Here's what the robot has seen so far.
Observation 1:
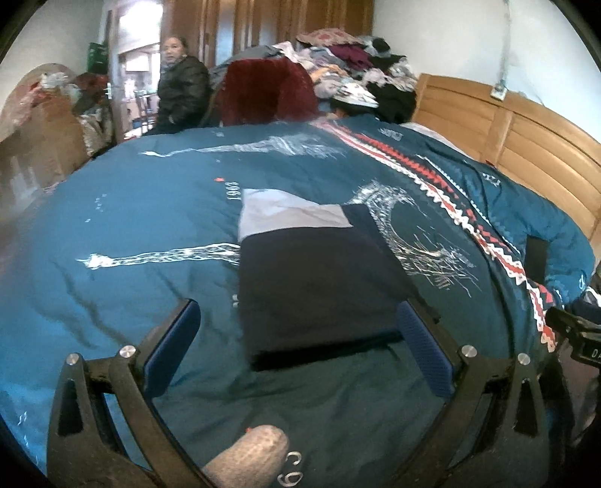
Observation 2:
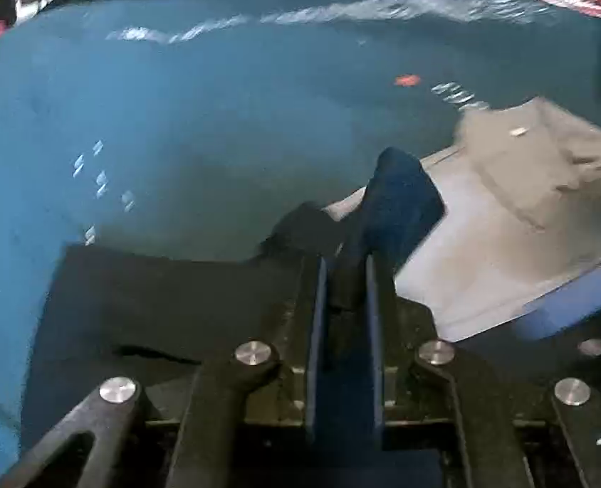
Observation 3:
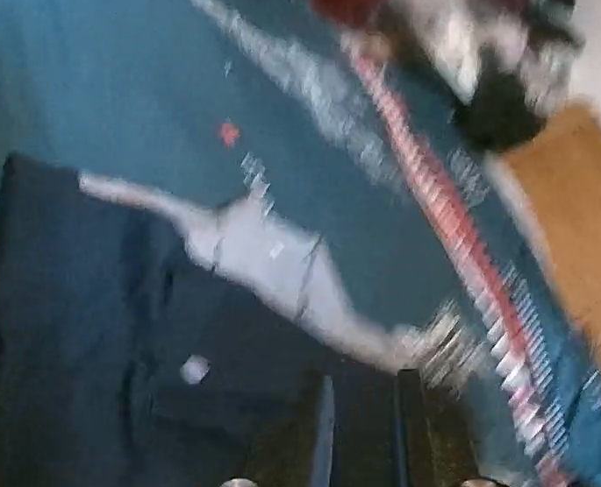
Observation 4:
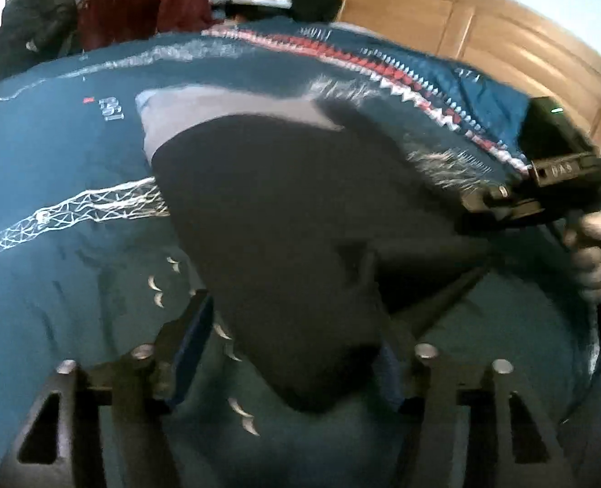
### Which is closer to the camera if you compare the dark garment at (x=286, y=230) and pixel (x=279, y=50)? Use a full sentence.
Between the dark garment at (x=286, y=230) and pixel (x=279, y=50), the one more in the foreground is the dark garment at (x=286, y=230).

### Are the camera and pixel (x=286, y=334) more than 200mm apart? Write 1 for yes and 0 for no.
0

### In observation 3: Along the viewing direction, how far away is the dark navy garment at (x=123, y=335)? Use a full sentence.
The dark navy garment at (x=123, y=335) lies at roughly 286mm from the camera.

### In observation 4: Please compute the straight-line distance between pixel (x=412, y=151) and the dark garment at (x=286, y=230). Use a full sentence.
A straight line from pixel (x=412, y=151) to the dark garment at (x=286, y=230) would be 230mm long.

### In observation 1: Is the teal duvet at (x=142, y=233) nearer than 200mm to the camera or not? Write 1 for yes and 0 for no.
0

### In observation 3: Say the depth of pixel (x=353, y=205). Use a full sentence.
The distance from the camera to pixel (x=353, y=205) comes out to 674mm.

